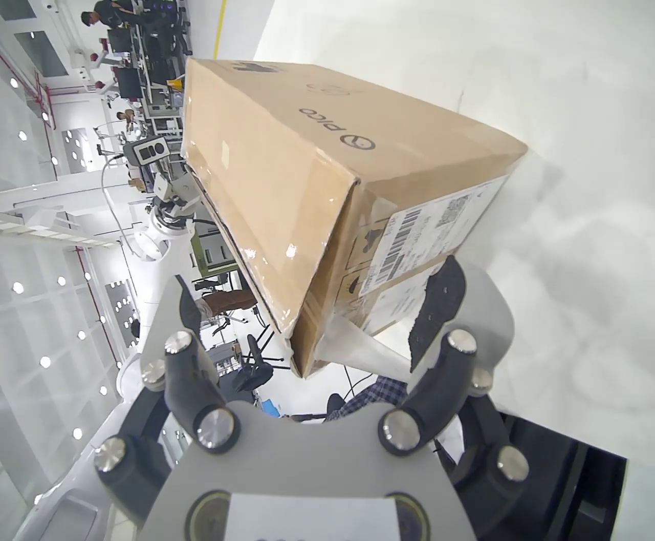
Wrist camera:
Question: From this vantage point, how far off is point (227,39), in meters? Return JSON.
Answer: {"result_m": 2.24}

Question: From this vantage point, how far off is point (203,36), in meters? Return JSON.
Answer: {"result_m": 2.82}

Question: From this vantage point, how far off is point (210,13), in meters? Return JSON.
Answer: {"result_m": 2.40}

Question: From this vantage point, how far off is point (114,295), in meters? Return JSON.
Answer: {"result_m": 5.55}

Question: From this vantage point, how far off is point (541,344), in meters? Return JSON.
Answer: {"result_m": 0.19}

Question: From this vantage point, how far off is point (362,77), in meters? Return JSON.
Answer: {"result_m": 0.27}

